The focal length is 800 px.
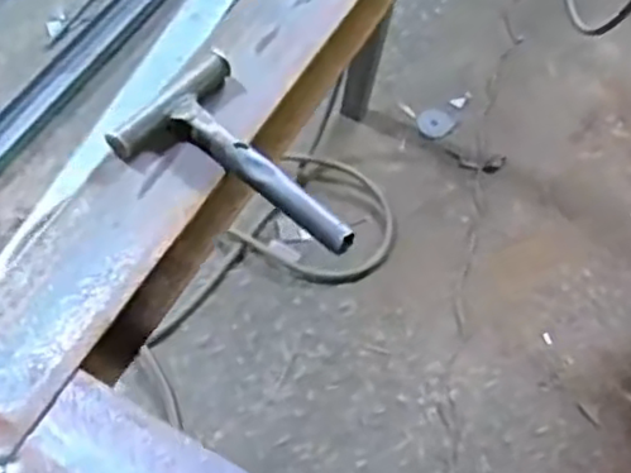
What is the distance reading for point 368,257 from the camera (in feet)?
5.106

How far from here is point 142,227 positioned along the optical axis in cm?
68.3

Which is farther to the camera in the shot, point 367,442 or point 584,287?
point 584,287

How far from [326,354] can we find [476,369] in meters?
0.270

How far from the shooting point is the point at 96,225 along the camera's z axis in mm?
683

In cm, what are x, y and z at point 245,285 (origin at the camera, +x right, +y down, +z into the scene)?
(-13.3, 9.3, 152.4)

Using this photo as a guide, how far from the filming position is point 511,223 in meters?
1.639

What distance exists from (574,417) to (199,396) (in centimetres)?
66.1

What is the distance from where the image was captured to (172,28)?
1.824 m

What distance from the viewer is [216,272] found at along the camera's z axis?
1.518 metres

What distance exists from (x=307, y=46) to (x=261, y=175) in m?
0.174

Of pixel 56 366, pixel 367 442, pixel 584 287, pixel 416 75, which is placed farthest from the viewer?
pixel 416 75

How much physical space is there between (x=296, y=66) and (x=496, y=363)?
838 millimetres

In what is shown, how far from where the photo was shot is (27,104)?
5.568 feet

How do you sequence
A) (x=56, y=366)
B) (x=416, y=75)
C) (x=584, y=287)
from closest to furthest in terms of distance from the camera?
(x=56, y=366) → (x=584, y=287) → (x=416, y=75)

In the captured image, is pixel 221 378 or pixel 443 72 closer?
pixel 221 378

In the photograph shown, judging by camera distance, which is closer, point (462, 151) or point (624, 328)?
point (624, 328)

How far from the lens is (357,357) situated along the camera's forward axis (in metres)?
1.472

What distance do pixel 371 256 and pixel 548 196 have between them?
0.406m

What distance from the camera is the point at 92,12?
6.119ft

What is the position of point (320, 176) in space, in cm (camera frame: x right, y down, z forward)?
(1.0, -12.3, 163.6)

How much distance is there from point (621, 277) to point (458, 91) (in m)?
0.539

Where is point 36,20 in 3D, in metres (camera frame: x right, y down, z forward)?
(-0.649, -0.501, 1.839)
